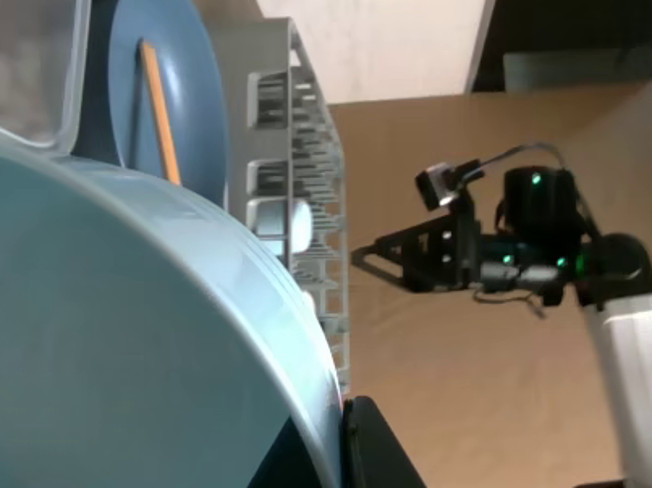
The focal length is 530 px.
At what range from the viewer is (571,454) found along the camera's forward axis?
3.333 feet

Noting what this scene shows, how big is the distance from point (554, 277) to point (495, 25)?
613mm

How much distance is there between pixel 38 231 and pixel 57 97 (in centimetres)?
7.9

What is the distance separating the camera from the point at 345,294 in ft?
3.253

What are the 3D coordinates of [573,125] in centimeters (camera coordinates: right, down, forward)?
(52.2, -25.1, 109.7)

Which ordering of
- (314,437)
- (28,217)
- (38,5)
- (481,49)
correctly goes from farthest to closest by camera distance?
(481,49) → (38,5) → (28,217) → (314,437)

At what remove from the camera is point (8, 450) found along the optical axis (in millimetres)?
133

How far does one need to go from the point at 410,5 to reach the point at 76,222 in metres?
0.873

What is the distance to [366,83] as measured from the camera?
1.092 metres

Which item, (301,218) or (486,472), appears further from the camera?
(486,472)

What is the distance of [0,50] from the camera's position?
0.183 meters

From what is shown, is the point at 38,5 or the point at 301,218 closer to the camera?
the point at 38,5

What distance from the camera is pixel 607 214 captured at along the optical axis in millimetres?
1064

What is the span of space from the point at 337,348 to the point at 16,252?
2.865 ft

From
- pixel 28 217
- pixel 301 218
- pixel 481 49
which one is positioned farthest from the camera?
pixel 481 49

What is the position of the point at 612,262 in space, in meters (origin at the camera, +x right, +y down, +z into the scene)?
(0.270, 0.018, 0.492)

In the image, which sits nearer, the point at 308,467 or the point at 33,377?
the point at 308,467

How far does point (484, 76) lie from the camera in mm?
1107

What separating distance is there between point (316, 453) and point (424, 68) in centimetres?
108.0

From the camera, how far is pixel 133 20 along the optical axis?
0.394 metres

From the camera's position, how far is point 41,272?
12.5cm

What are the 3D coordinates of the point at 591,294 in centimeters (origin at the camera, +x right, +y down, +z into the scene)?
(25.7, 4.9, 50.7)

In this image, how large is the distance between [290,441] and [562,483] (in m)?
1.131
